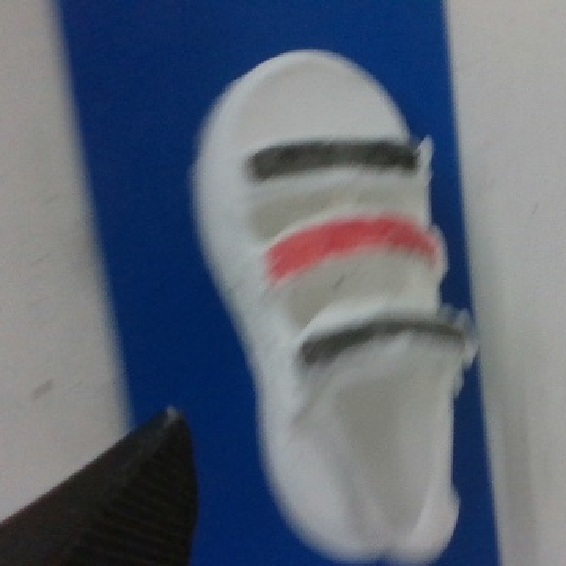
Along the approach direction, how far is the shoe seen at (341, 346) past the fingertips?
0.048 m

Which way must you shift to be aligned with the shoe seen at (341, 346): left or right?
left

